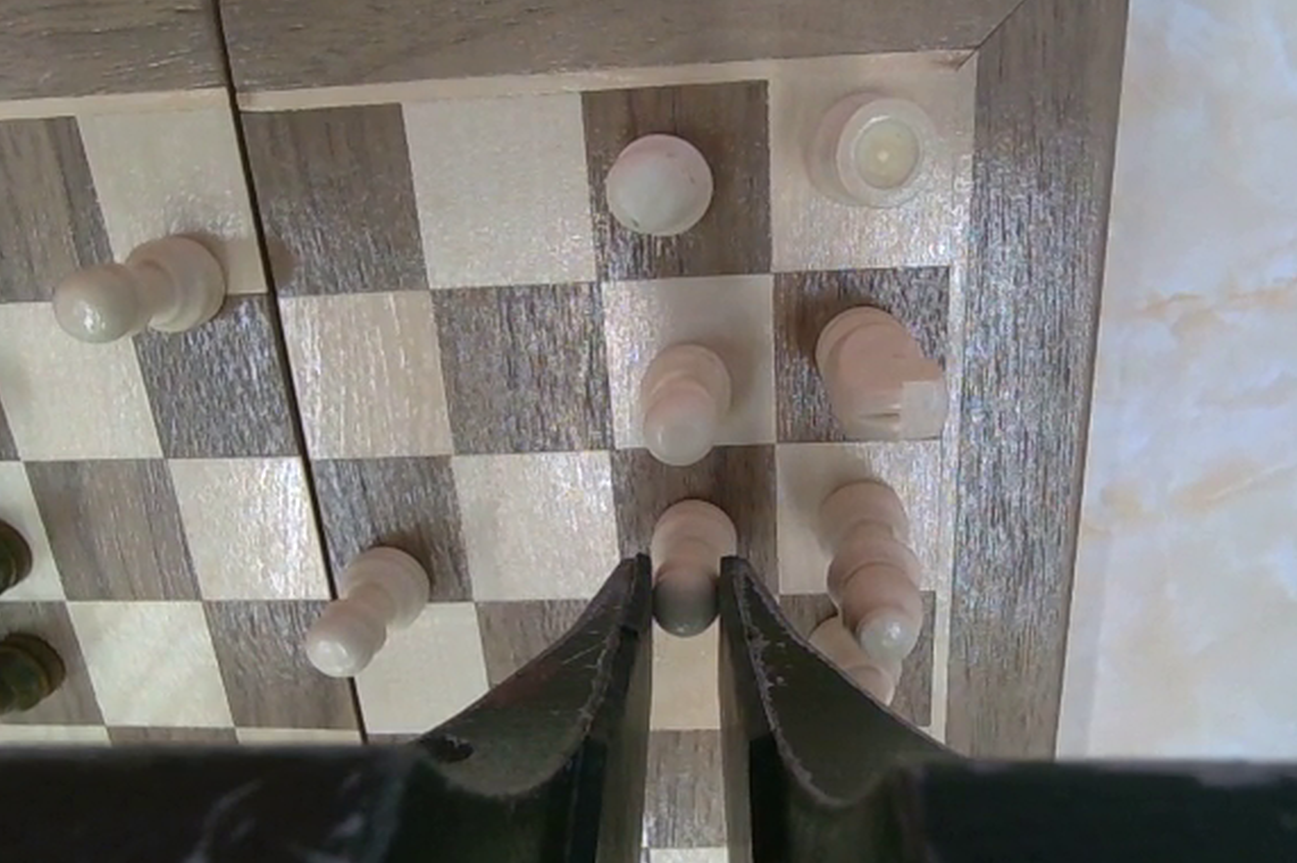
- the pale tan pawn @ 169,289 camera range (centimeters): 14
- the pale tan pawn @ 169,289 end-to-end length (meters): 0.03
